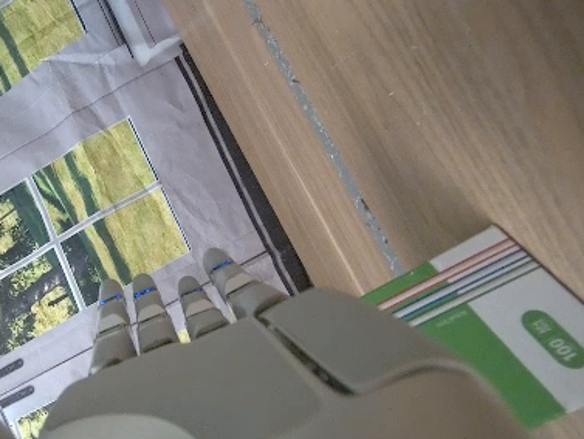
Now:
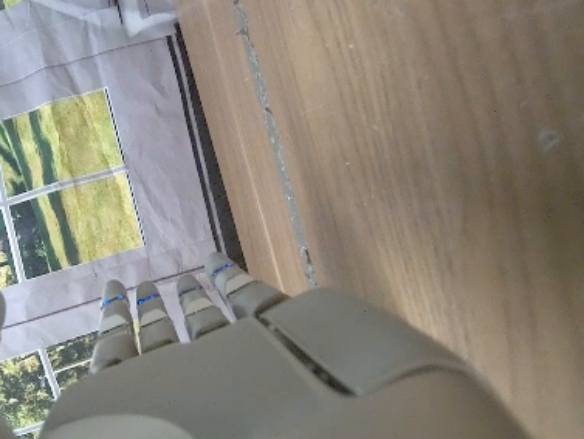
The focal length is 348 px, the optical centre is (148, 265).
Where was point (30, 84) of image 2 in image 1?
[61, 131]
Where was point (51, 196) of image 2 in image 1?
[96, 224]
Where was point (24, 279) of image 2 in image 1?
[84, 307]
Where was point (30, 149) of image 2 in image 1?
[70, 188]
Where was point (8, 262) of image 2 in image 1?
[67, 295]
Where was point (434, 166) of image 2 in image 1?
[483, 55]
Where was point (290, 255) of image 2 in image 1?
[344, 213]
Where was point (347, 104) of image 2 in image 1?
[380, 39]
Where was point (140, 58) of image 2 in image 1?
[154, 82]
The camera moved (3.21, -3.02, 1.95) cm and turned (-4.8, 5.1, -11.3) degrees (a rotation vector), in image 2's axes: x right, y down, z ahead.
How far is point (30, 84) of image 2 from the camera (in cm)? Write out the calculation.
Same point in image 1: (61, 131)
Lens distortion: small, but non-square pixels can throw off triangulation
Depth ≈ 52.7 cm
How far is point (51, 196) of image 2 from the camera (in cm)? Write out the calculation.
Same point in image 1: (96, 224)
Lens distortion: small
With the camera's turn undone = (96, 224) rotated by (4.8, -5.1, 11.3) degrees = (75, 180)
Disparity in x = 75 - 51 = 24 px
Pixels from centre = 75 - 148 = -73 px
Depth = (focal length × move right - pixels from centre × move ahead) / disparity = (348 × 3.21 - (-73) × 1.95) / 24 = (1117.08 - (-142.35)) / 24 = 1259.43 / 24 = 52.5 cm
